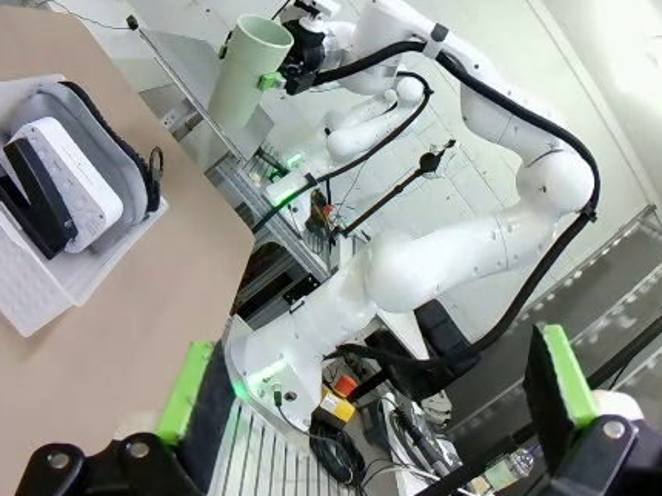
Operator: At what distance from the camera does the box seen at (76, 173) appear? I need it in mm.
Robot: 504 mm
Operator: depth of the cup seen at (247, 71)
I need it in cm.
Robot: 74.4 cm
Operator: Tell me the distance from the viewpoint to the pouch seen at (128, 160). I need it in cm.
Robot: 56.2 cm
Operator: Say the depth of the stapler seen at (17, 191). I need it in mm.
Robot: 476 mm
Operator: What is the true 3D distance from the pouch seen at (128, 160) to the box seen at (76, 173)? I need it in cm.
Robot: 6.9 cm
